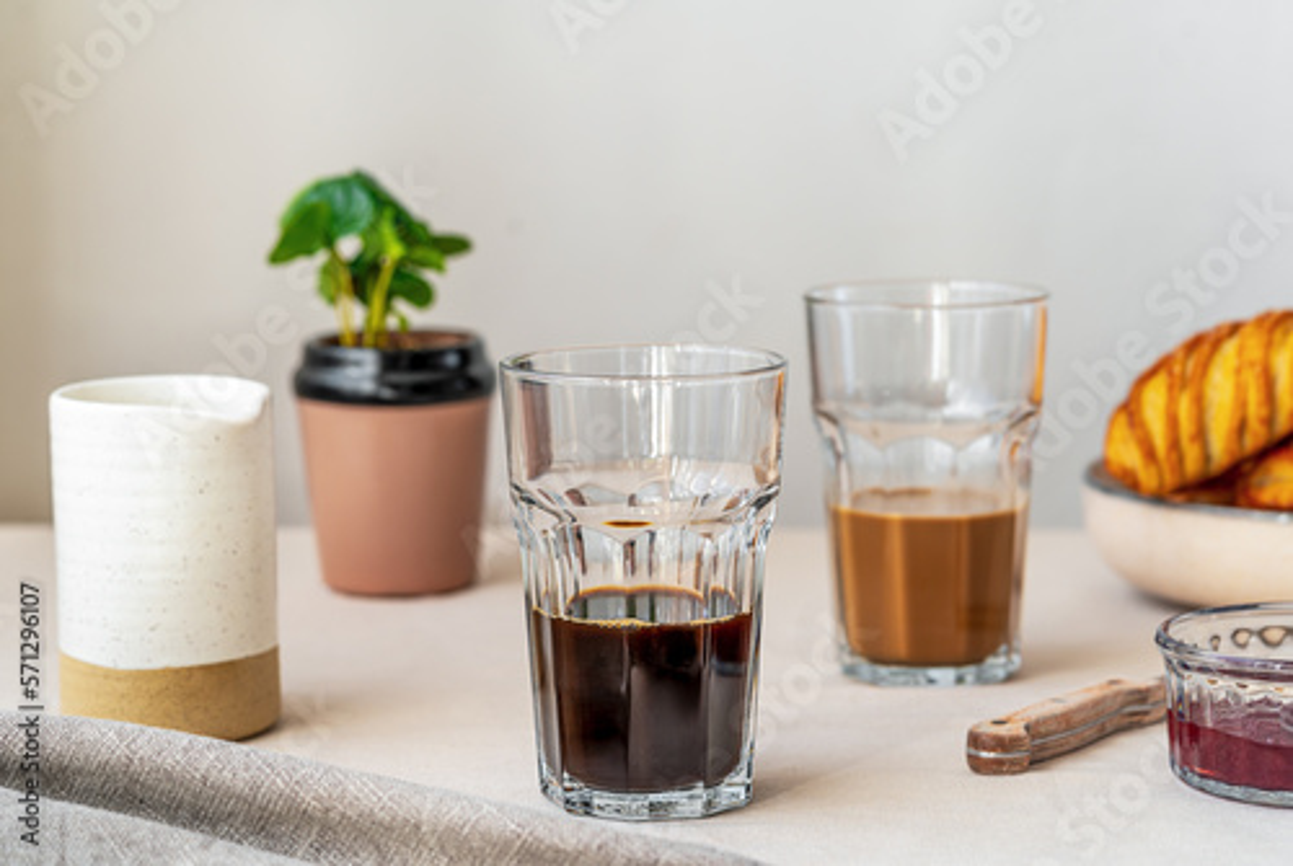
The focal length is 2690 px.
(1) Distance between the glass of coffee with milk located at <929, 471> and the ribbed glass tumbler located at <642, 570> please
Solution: 18.8 cm
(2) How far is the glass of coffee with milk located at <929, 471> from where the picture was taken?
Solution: 95.8 cm
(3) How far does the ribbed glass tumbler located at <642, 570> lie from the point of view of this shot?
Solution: 80.2 cm
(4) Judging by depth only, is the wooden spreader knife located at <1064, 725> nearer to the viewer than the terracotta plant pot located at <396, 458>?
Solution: yes
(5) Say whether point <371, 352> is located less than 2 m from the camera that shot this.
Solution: yes
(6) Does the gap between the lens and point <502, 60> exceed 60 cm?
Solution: yes
